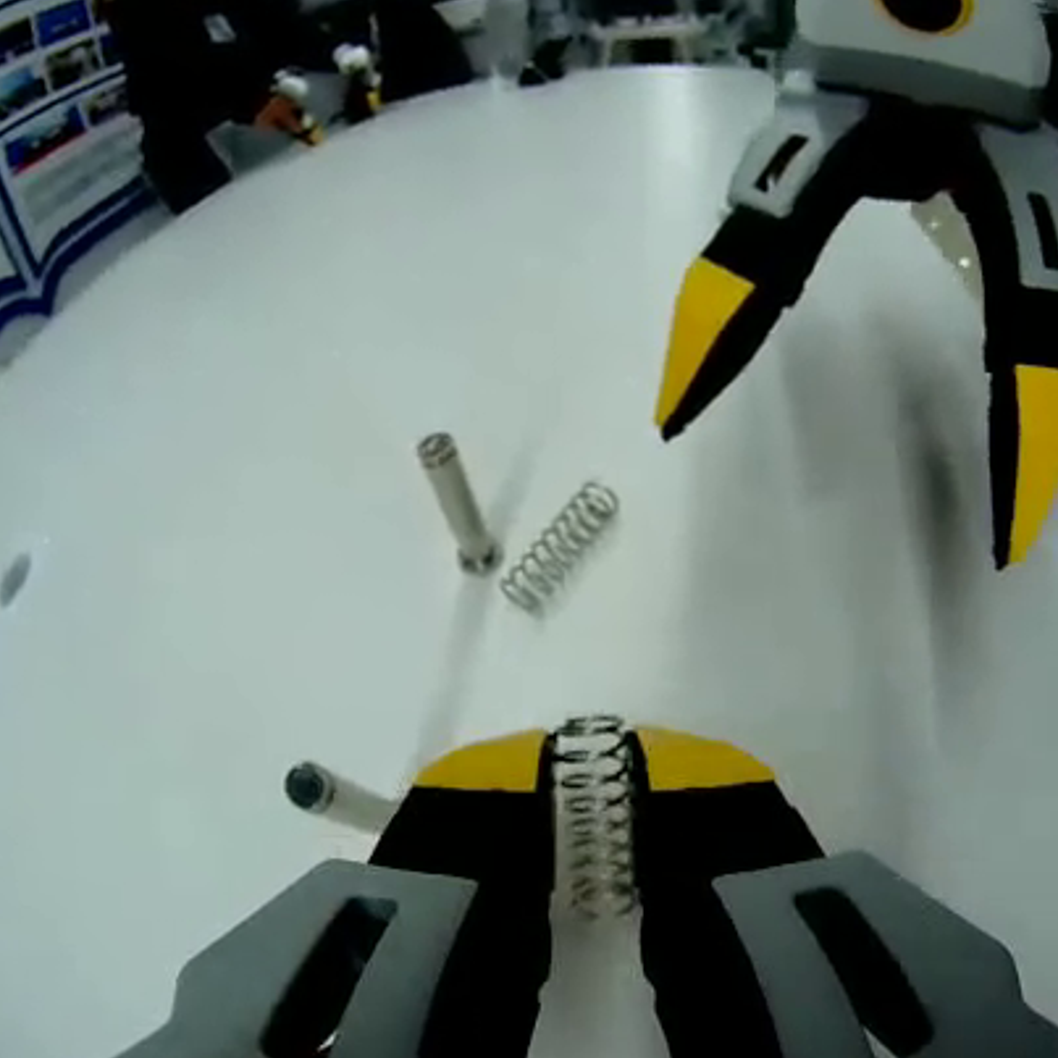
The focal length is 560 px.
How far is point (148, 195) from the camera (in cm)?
155.7
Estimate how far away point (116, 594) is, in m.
0.203
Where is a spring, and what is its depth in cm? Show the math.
Position in the image: (550, 560)
Edge pixels: (514, 603), (606, 488)
Span in pixels = √((606 − 514)² + (603 − 488)²) = 147 px
Actual span ≈ 5.4 cm
Depth = focal length × actual span ÷ span in pixels = 560 × 5.4 ÷ 147 = 20.6 cm
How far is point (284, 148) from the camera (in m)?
1.077
